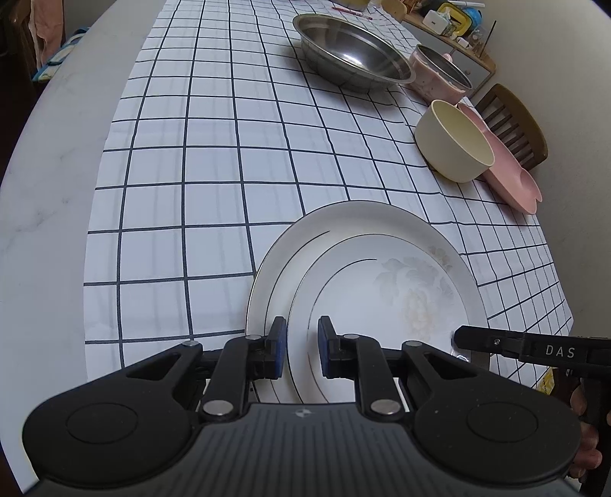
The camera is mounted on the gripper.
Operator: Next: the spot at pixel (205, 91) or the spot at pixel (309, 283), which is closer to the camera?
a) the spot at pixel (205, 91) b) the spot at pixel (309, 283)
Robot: b) the spot at pixel (309, 283)
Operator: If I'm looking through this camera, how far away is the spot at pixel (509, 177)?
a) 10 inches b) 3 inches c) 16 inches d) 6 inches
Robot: c) 16 inches
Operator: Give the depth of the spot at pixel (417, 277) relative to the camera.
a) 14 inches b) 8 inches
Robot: b) 8 inches
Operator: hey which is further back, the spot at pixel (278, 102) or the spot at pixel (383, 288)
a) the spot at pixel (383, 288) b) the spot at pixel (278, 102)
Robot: b) the spot at pixel (278, 102)
